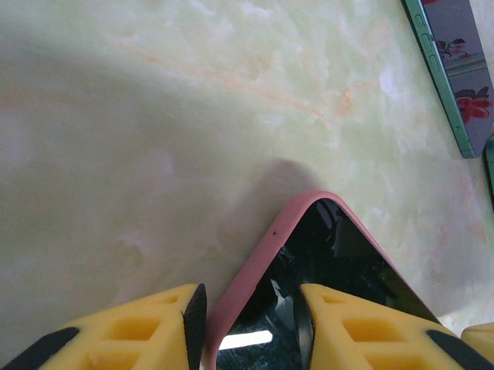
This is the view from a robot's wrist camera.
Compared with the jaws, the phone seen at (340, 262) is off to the right.
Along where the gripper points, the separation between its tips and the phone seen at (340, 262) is 0.02 m.
